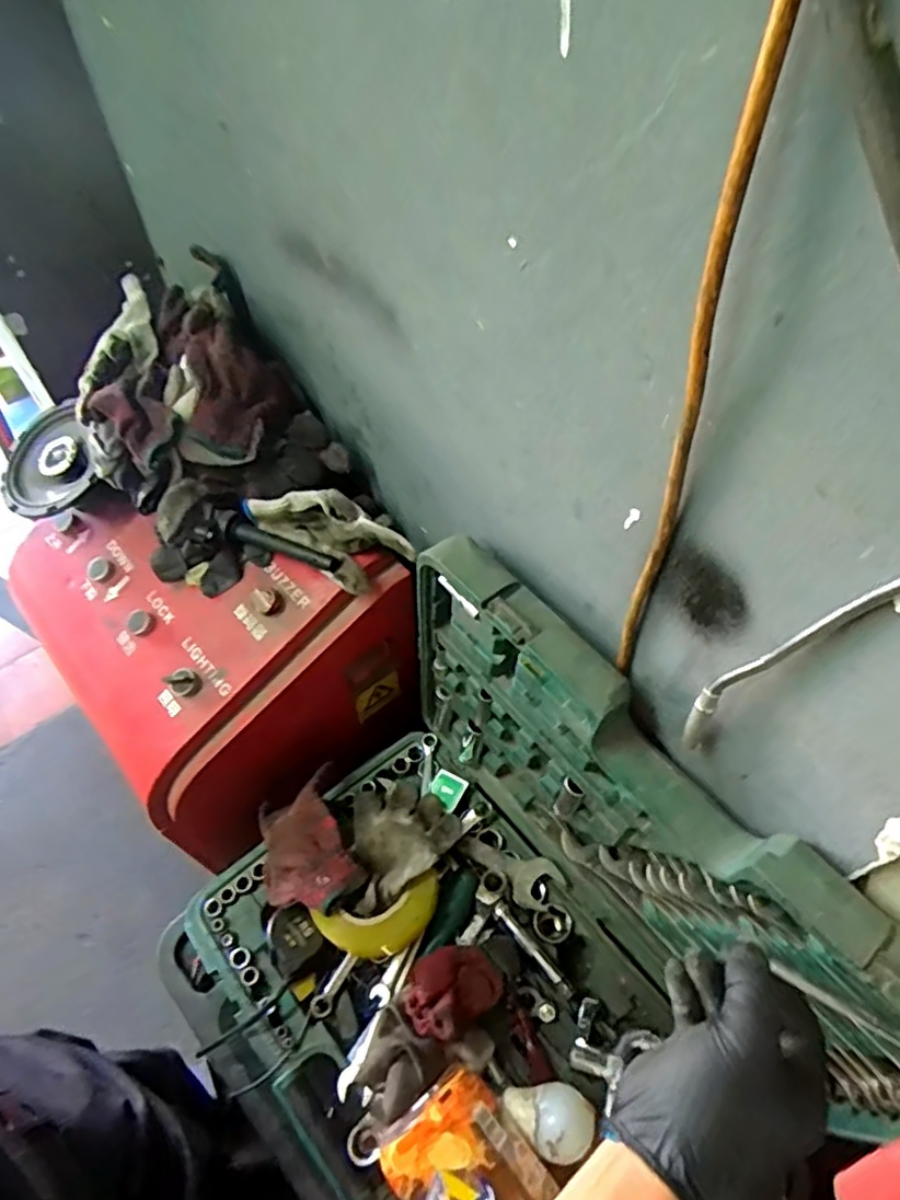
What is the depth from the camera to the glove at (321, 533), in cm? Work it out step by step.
Edges: (245, 501), (367, 589)
Real size across the line of sight ≈ 15.3 cm
Apparent size = √((367 - 245)² + (589 - 501)²) = 150 px
Focal length ≈ 670 px
Distance = focal length · real size / apparent size = 670 · 15.3 / 150 = 68.3 cm
